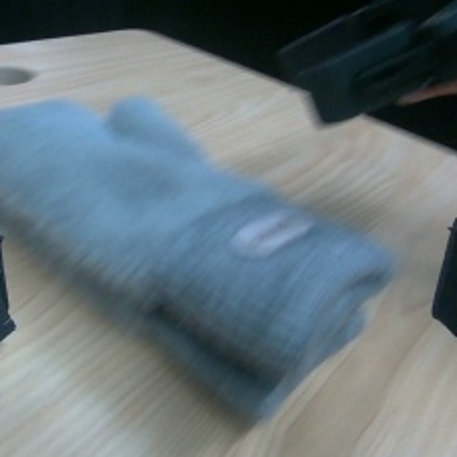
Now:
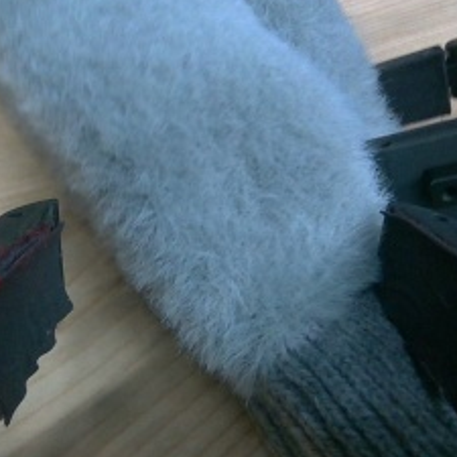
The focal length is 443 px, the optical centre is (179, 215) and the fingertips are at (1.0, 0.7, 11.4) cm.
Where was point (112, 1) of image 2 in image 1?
[45, 145]
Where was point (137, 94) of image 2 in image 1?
[62, 175]
